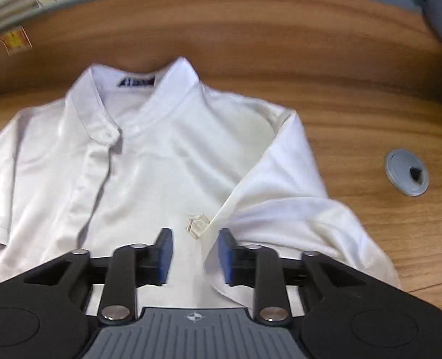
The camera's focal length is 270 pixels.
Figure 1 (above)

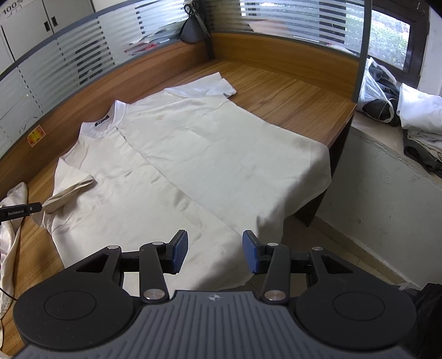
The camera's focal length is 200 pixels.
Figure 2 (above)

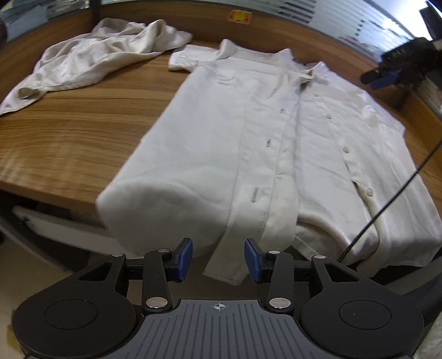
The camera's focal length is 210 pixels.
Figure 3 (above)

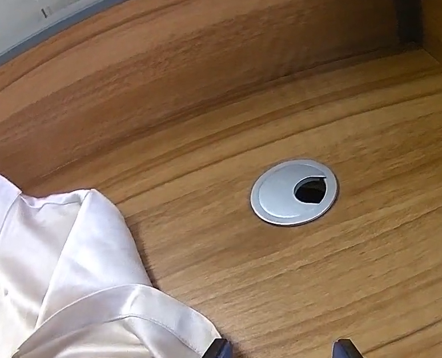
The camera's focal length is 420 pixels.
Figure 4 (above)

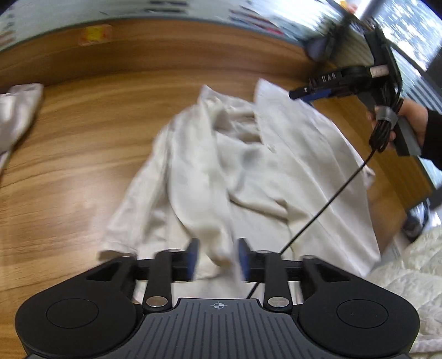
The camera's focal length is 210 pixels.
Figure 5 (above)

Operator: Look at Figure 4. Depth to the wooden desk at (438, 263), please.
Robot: 8.7 inches
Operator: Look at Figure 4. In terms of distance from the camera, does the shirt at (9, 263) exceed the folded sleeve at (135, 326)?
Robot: Yes
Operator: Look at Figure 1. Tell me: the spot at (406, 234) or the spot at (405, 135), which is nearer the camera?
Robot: The spot at (406, 234)
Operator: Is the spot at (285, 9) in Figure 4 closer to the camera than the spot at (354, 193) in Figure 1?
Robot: No
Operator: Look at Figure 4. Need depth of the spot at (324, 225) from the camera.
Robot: 10.6 inches
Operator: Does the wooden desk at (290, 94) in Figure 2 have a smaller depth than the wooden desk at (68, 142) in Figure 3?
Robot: No
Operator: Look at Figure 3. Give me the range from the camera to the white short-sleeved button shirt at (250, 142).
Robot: 9.7 inches
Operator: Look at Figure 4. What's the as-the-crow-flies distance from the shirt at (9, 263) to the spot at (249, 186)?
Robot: 8.8 inches
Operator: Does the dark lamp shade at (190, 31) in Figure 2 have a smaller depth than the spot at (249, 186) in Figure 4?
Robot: No
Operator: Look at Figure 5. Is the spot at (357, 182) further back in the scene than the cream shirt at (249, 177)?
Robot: Yes
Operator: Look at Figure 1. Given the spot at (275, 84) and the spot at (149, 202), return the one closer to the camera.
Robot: The spot at (149, 202)
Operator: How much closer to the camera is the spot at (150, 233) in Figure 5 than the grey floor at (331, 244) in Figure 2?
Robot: 28.4 inches
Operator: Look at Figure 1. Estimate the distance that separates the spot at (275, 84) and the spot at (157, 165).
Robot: 7.3 inches
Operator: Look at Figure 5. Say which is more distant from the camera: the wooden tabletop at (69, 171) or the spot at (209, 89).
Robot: The spot at (209, 89)
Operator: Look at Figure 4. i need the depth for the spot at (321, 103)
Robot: 14.1 inches
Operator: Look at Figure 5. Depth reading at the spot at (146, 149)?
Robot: 11.4 inches
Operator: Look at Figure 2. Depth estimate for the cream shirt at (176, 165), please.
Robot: 15.4 inches
